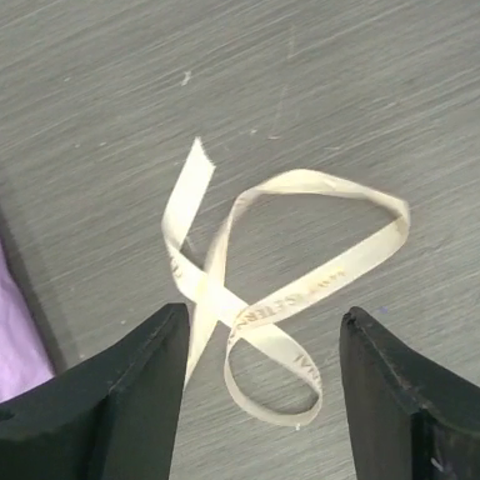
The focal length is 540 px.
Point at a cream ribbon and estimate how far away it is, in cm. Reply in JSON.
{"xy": [253, 318], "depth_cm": 43.7}
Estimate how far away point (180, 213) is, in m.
0.439
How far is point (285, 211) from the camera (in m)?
0.440
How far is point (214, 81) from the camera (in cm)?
44.8
